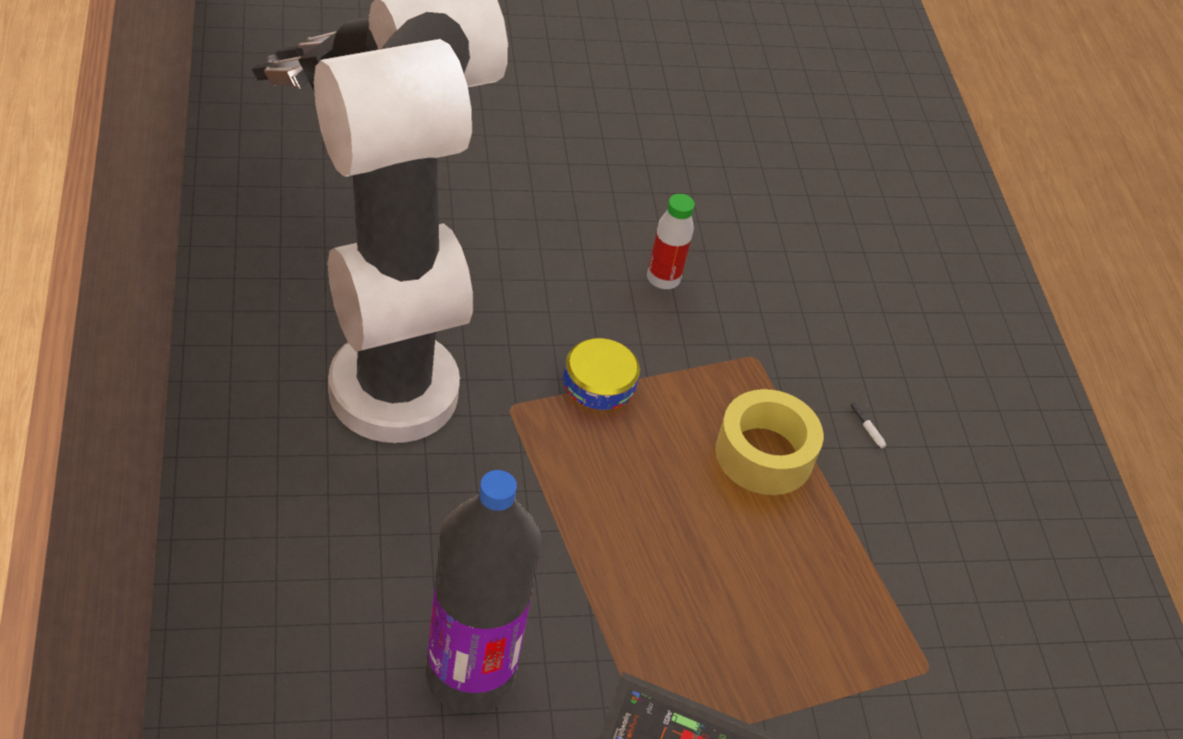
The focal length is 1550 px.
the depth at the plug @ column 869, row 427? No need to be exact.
The camera is 6 feet from the plug @ column 869, row 427.
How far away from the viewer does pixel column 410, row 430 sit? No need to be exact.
It's about 5 feet away.
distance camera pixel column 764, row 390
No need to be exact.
The camera is 6 feet from pixel column 764, row 390.
